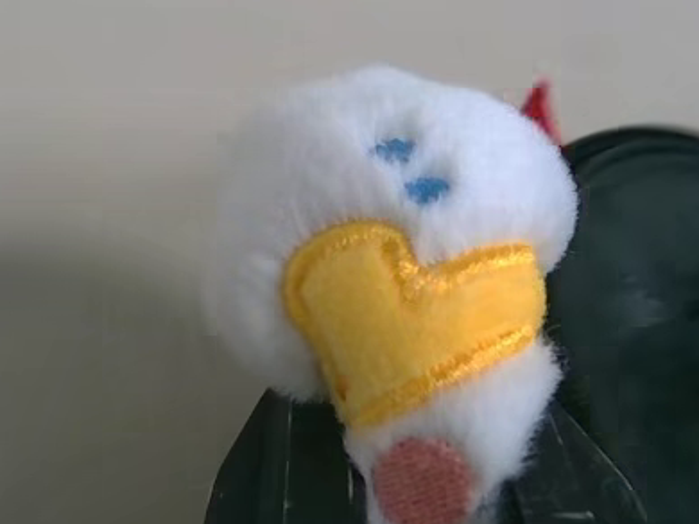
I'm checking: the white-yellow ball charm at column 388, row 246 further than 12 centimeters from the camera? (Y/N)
N.
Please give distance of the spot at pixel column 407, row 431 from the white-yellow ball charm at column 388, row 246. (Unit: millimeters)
About 16 millimeters, straight-line.
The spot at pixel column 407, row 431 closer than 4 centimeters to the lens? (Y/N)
N.
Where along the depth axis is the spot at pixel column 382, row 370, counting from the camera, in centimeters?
Roughly 6.2 centimeters from the viewpoint.
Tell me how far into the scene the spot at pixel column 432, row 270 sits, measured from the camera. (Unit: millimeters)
It's 64 millimeters away.
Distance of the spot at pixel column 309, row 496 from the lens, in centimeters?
Somewhere near 6.2 centimeters.
